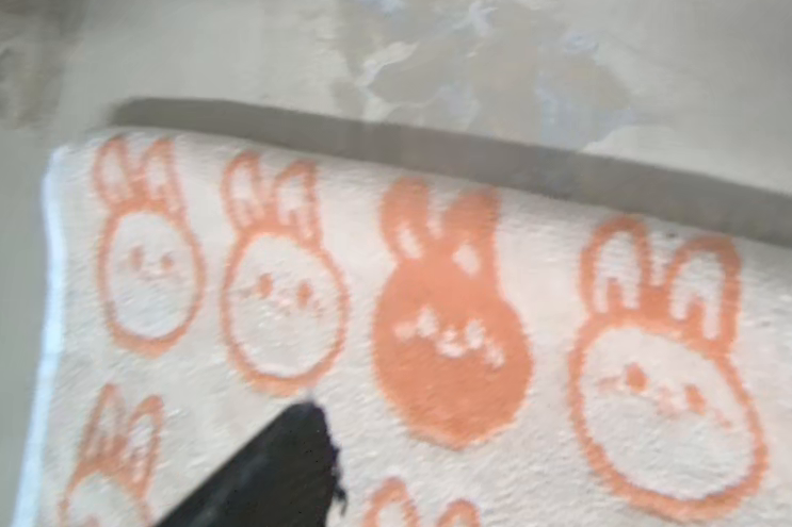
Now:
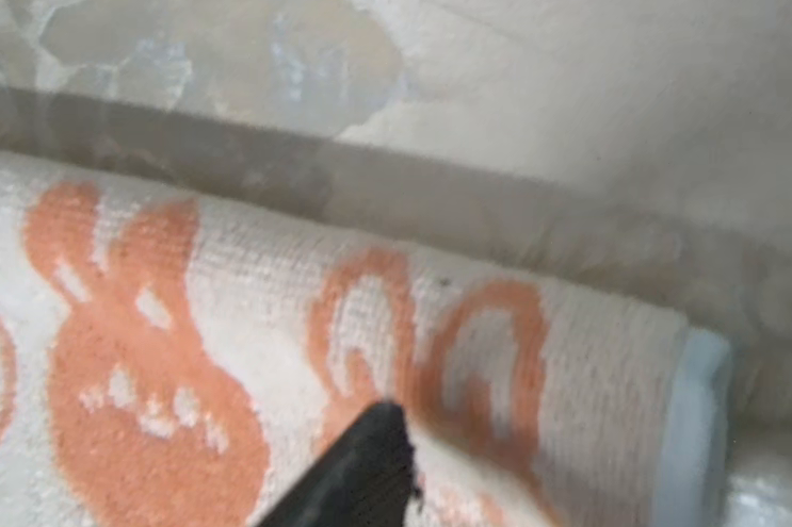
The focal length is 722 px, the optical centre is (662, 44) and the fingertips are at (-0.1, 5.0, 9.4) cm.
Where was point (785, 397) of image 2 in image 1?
out of view
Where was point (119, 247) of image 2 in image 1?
[447, 216]
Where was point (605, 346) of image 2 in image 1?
[781, 273]
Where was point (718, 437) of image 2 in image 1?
out of view
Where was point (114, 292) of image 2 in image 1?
[439, 248]
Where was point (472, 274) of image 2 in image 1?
[688, 231]
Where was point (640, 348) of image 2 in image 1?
out of view
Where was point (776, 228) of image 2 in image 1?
out of view
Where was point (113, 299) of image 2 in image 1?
[437, 254]
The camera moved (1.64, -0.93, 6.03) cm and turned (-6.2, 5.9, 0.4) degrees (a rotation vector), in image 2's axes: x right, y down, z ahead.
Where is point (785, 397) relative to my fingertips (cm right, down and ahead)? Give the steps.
Match in image 1: out of view, so can't triangulate
Estimated depth ≈ 10.4 cm
Right of the camera ≈ 1.8 cm
Down from the camera ≈ 4.8 cm
Offset = (right, down, depth) - fingertips = (1.8, 4.8, 10.4) - (-0.1, 5.0, 9.4) = (1.9, -0.2, 1.0) cm
Is that point where the fingertips would close? maybe
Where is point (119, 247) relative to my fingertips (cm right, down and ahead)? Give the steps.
Match in image 1: (447, 216)
Lens distortion: small
With the camera's turn undone = (447, 216) rotated by (6.2, -5.9, -0.4) degrees = (369, 142)
Parallax in x = 369 - 119 = 250 px
Pixels from centre = 369 - 662 = -293 px
Depth = (focal length · move right - pixels from centre · move ahead) / parallax = (722 · 1.64 - (-293) · 6.03) / 250 = (1184.08 - (-1766.79)) / 250 = 2950.87 / 250 = 11.8 cm
Right of the camera ≈ -8.9 cm
Down from the camera ≈ 3.1 cm
Offset = (right, down, depth) - fingertips = (-8.9, 3.1, 11.8) - (-0.1, 5.0, 9.4) = (-8.8, -1.9, 2.4) cm
Is that point where the fingertips would close? no
